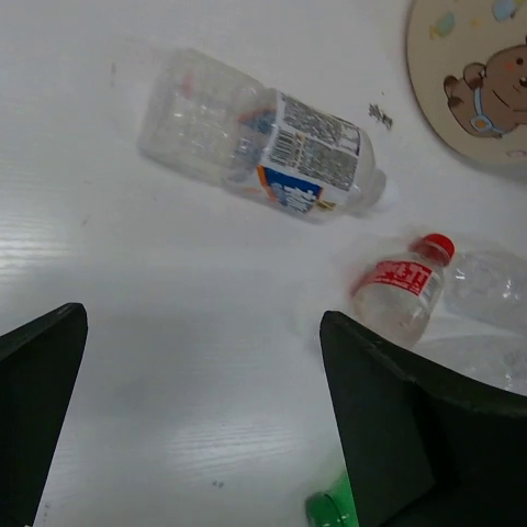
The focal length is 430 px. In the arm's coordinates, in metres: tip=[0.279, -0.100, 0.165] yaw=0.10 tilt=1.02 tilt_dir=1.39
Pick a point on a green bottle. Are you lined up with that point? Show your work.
Green bottle: pixel (332, 507)
Spot straight below the gripper: (115, 306)
Gap right in the picture ≈ 0.167 m
Gap up in the picture ≈ -0.155 m
Picture right, in the arm's axes = (cos(yaw), sin(yaw)) = (cos(0.10), sin(0.10)) = (0.995, 0.100)
Picture up, in the arm's axes = (-sin(yaw), cos(yaw)) = (-0.100, 0.995)
Move = gap right · picture right + gap up · picture up = 0.167 · (0.995, 0.100) + (-0.155) · (-0.100, 0.995) = (0.182, -0.138) m
Target = tip + move = (0.279, -0.100) + (0.182, -0.138) = (0.461, -0.238) m
Distance to move = √(0.182² + (-0.138)²) = 0.228 m
Lined up (within 0.02 m)? 0.228 ≥ 0.02, so no
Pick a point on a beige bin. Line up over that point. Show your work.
Beige bin: pixel (488, 59)
Spot straight below the gripper: (115, 306)
Gap right in the picture ≈ 0.262 m
Gap up in the picture ≈ 0.191 m
Picture right, in the arm's axes = (cos(yaw), sin(yaw)) = (cos(0.10), sin(0.10)) = (0.995, 0.100)
Picture up, in the arm's axes = (-sin(yaw), cos(yaw)) = (-0.100, 0.995)
Move = gap right · picture right + gap up · picture up = 0.262 · (0.995, 0.100) + 0.191 · (-0.100, 0.995) = (0.242, 0.216) m
Target = tip + move = (0.279, -0.100) + (0.242, 0.216) = (0.521, 0.116) m
Distance to move = √(0.242² + 0.216²) = 0.324 m
Lined up before moving (within 0.02 m)? 0.324 ≥ 0.02, so no
